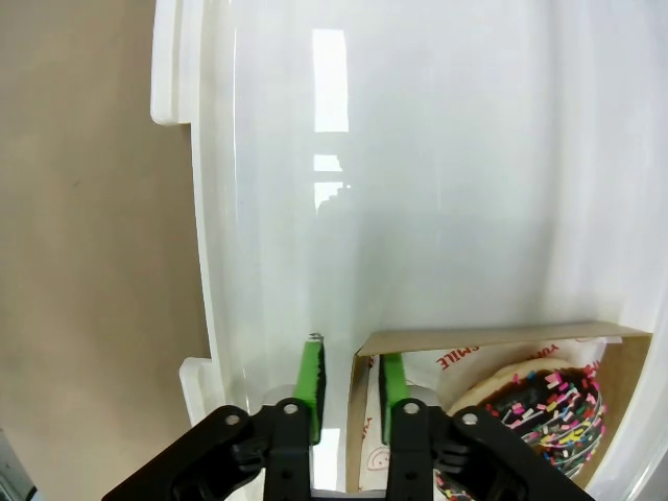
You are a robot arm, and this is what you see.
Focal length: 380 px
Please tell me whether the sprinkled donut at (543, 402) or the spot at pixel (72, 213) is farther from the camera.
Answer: the spot at pixel (72, 213)
